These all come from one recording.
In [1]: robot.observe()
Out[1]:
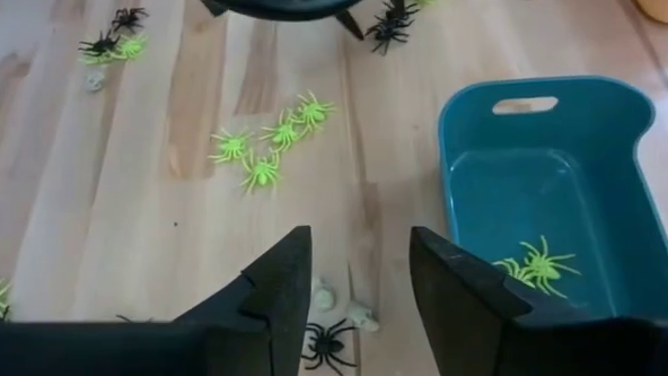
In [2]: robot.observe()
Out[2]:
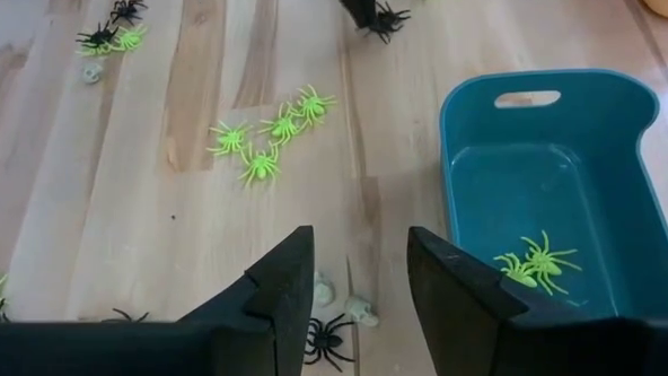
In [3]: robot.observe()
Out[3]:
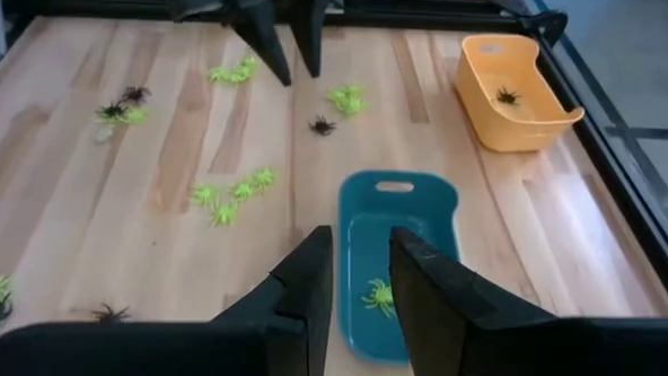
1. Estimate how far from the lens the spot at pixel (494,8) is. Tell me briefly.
Estimated at 58.2 cm.
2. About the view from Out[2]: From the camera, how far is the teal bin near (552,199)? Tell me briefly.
The teal bin near (552,199) sits about 21.2 cm away.
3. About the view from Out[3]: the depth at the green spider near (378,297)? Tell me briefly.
31.0 cm or so.
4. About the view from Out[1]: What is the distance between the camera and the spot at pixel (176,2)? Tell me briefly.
Close to 32.7 cm.
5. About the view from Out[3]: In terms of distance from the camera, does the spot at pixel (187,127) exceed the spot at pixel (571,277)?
Yep.
